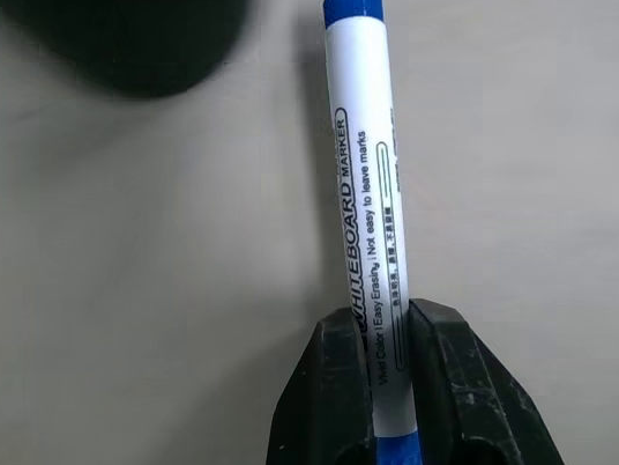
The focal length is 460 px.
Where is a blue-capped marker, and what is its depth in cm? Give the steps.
Location: (359, 75)
Endpoints: (346, 260), (405, 254)
Size in the image = √((405 − 346)² + (260 − 254)²) = 59 px
Physical size ≈ 1.2 cm
Depth = focal length × physical size / size in the image = 460 × 1.2 / 59 = 9.4 cm
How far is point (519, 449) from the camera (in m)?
0.061
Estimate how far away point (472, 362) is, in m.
0.073
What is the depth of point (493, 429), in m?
0.063
